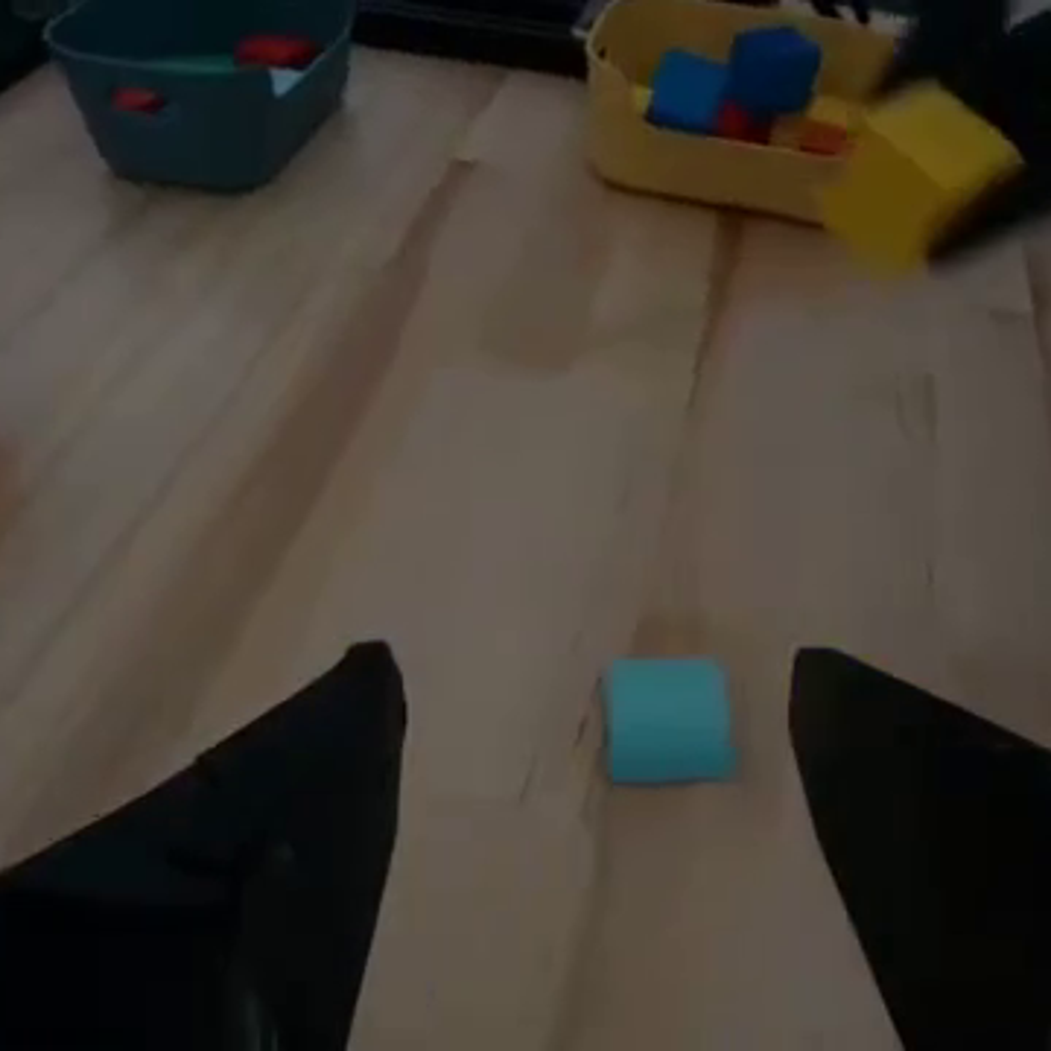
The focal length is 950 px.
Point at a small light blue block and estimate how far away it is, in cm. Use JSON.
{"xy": [667, 719], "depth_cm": 24.2}
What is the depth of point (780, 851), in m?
0.236
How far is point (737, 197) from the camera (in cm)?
43.8
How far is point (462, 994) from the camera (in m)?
0.210
